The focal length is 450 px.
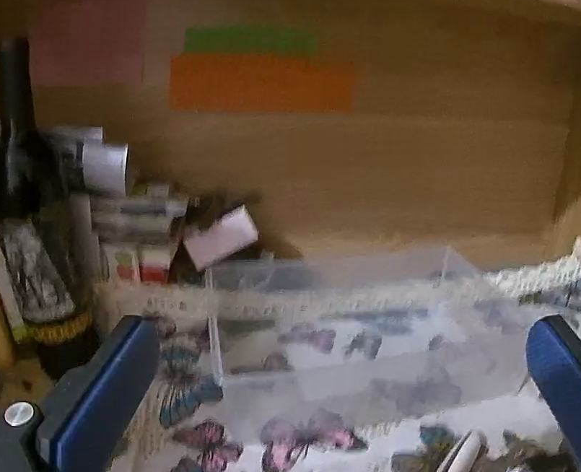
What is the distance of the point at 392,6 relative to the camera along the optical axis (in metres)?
0.434

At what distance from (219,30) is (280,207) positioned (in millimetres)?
212

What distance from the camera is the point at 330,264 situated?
433 mm

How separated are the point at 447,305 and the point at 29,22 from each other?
22.19 inches

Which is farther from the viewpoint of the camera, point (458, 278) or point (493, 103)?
point (493, 103)

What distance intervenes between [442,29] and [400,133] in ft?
0.442

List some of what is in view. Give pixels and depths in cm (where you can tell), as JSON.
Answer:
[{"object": "dark wine bottle", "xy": [28, 217], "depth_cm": 29.1}, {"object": "butterfly-print cloth", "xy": [213, 455], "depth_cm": 29.3}, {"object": "clear plastic box", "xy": [343, 341]}]

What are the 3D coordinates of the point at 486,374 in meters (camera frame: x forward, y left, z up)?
(0.324, -0.155, -0.117)

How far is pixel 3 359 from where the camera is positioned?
0.354 m

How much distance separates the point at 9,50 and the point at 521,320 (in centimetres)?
45.5

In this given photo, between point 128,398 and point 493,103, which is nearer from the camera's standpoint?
point 128,398

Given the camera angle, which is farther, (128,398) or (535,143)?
(535,143)

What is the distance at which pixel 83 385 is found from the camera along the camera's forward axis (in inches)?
3.19

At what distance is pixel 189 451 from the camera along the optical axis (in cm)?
29.4

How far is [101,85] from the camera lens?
0.436 metres

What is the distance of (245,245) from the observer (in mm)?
455

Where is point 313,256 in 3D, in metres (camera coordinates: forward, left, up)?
(0.549, -0.028, -0.025)

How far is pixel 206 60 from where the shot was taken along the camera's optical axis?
44.1 centimetres
